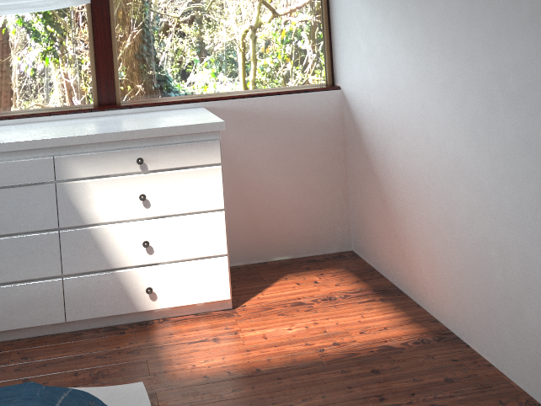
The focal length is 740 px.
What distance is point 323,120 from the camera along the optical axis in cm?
413

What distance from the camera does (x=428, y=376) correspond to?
2.97 m

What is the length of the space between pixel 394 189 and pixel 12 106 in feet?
6.57

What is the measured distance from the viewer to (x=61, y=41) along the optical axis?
12.4ft

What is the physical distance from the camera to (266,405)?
9.21ft

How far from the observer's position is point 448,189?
10.2 ft

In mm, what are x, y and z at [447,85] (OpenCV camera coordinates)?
(704, -466, 2970)

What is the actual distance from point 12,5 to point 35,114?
1.91 ft

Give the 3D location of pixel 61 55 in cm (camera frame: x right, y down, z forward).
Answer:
(-111, -77, 379)

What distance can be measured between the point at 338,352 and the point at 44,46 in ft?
6.87

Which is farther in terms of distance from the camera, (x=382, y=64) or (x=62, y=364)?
(x=382, y=64)

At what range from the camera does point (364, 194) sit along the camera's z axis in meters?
4.03

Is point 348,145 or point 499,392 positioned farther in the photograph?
point 348,145

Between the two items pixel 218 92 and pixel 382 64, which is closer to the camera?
pixel 382 64

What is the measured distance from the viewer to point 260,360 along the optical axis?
3.13 m

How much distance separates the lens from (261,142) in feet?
13.3

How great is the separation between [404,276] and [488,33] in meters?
1.43

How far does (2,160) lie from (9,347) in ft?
2.63

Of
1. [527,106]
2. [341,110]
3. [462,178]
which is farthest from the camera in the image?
[341,110]

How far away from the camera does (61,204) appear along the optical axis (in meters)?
3.27

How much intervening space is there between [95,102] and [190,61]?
0.57 metres

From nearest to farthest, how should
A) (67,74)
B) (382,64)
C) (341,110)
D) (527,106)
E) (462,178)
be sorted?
(527,106) → (462,178) → (382,64) → (67,74) → (341,110)

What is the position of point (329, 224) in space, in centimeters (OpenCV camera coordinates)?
(32, 11, 427)
